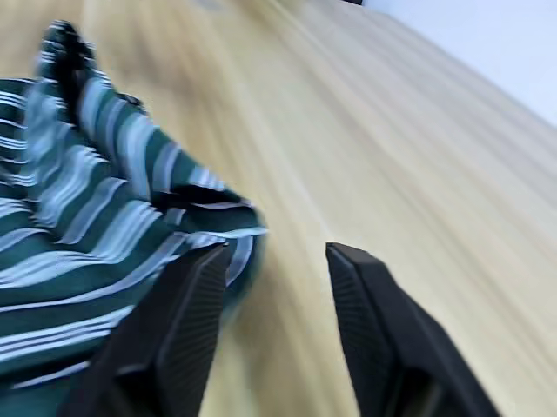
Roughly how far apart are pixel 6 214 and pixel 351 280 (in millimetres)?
179

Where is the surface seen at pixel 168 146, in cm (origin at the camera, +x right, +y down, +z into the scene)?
(-6.2, -4.3, 14.8)

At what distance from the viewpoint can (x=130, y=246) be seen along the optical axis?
142 millimetres

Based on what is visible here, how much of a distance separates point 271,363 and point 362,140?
0.850 ft

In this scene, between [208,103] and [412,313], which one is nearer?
[412,313]

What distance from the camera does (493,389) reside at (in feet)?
0.520

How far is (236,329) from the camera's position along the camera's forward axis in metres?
0.141

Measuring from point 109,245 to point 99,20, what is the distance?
0.345m

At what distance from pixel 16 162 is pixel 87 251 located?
86mm

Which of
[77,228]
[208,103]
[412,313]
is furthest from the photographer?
[208,103]

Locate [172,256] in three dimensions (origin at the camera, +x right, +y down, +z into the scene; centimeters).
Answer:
(-5.5, 1.7, 13.7)

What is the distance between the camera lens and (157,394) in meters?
0.053

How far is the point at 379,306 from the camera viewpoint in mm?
63

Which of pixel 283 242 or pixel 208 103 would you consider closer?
pixel 283 242

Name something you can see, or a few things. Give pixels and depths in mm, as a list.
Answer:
- striped shirt (97,226): 147 mm

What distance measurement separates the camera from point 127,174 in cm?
15.7

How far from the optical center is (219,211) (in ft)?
0.470

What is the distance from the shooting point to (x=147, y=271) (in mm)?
136
